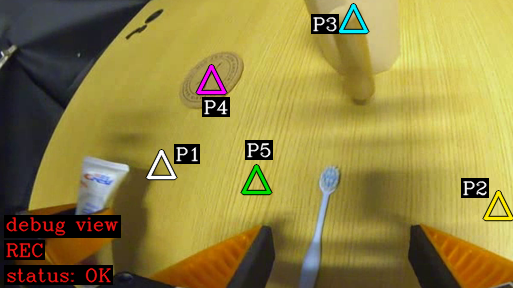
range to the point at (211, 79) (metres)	0.334
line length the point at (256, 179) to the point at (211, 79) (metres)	0.169
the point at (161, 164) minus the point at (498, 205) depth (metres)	0.169
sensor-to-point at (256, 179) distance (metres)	0.233
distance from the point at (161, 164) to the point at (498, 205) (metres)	0.317
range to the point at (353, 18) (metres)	0.137
